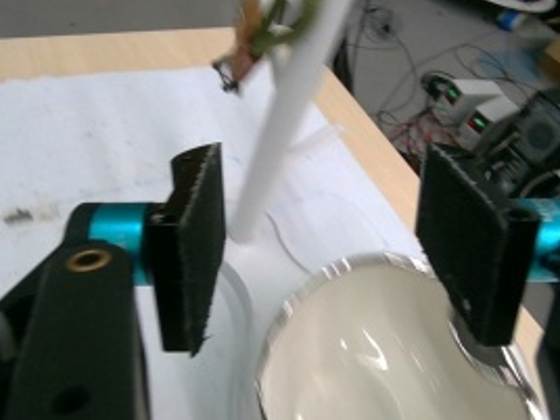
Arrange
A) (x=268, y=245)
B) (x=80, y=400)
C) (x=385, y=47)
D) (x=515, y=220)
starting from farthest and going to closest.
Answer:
(x=385, y=47) > (x=268, y=245) > (x=515, y=220) > (x=80, y=400)

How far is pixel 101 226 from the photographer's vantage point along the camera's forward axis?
0.268ft

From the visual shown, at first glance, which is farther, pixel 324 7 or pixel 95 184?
pixel 95 184

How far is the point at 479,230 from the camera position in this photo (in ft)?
0.283

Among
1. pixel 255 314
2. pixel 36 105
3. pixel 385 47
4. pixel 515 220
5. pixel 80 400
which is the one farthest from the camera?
pixel 385 47

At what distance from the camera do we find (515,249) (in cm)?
7.9

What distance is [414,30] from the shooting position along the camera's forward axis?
7.128ft

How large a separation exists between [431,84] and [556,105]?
0.618m

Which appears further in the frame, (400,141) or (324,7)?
(400,141)

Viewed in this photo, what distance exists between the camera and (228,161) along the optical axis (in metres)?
0.391

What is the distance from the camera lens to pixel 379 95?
1.758m

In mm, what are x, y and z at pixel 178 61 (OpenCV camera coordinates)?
(-105, -155, 472)

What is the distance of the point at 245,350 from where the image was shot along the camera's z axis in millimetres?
291

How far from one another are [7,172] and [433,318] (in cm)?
30.3

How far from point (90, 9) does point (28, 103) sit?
1425 mm

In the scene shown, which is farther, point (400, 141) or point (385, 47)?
point (385, 47)

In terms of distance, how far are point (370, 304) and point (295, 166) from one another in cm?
18.1

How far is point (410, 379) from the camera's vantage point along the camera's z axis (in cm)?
26.3

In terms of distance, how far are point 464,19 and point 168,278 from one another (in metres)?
2.750

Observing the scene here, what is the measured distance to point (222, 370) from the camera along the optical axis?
11.04 inches

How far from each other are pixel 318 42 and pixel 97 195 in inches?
8.25

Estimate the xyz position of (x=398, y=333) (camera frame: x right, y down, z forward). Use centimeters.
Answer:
(6.8, 7.1, 26.3)

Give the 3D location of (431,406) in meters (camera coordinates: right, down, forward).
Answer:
(0.084, 0.109, 0.251)
